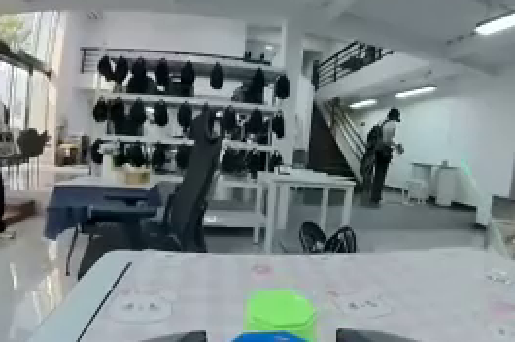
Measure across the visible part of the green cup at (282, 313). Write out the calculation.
True span ≈ 4.5 cm
Endpoints: (245, 307), (314, 319)
Span in the image = √((314 - 245)² + (319 - 307)²) = 70 px
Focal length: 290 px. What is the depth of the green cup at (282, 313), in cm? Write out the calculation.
Distance from the camera = focal length · true span / span in the image = 290 · 4.5 / 70 = 18.6 cm
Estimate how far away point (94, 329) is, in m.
0.25
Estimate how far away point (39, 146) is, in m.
3.70
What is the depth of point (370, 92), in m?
5.78
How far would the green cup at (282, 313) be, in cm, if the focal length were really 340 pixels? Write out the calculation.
Distance from the camera = focal length · true span / span in the image = 340 · 4.5 / 70 = 21.9 cm
